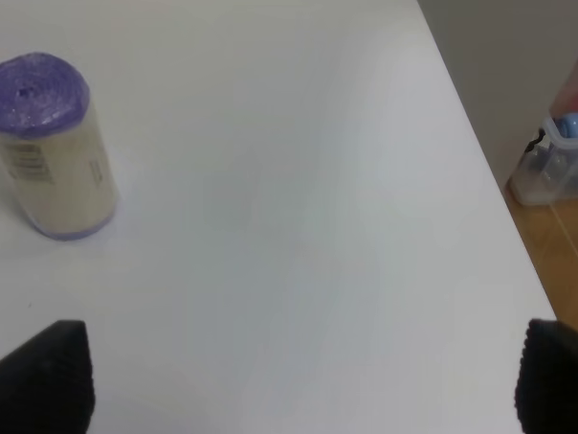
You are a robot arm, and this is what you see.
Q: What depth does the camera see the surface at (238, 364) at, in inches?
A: Seen from the camera, the surface at (238, 364) lies at a depth of 14.4 inches.
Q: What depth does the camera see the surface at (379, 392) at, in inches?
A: Seen from the camera, the surface at (379, 392) lies at a depth of 14.1 inches.
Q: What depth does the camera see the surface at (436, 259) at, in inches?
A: Seen from the camera, the surface at (436, 259) lies at a depth of 16.4 inches.
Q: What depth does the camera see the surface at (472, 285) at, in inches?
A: Seen from the camera, the surface at (472, 285) lies at a depth of 16.0 inches.
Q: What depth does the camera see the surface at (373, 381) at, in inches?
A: Seen from the camera, the surface at (373, 381) lies at a depth of 14.3 inches.
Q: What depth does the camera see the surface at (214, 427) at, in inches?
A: Seen from the camera, the surface at (214, 427) lies at a depth of 13.5 inches.
